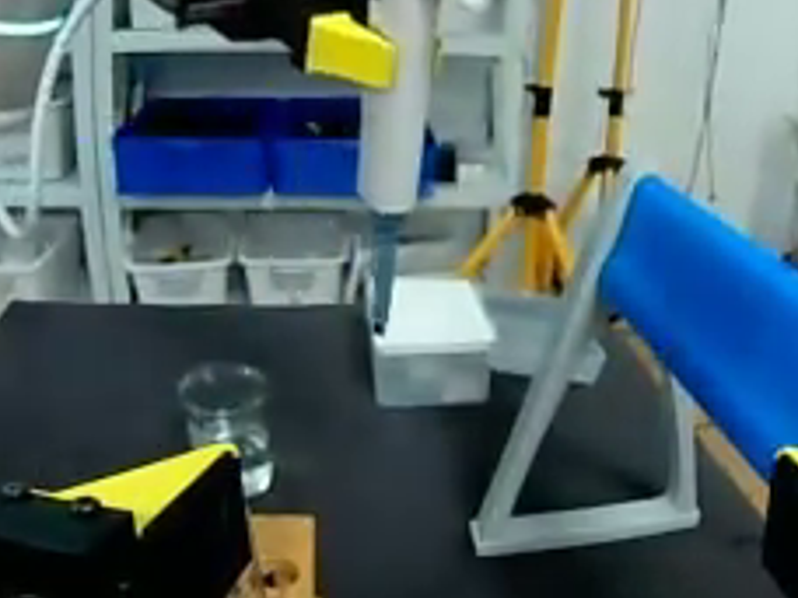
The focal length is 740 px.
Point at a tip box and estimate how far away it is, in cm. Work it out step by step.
Position in the image: (428, 344)
Edge pixels: (372, 342), (495, 342)
Size in pixels = 495 - 372 = 123 px
True size ≈ 10.4 cm
Distance = focal length · true size / size in pixels = 740 · 10.4 / 123 = 62.6 cm
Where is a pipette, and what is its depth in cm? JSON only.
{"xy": [393, 82], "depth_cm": 31.3}
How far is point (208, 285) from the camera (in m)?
1.943
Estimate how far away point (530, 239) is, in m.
1.992
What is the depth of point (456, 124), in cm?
249.2
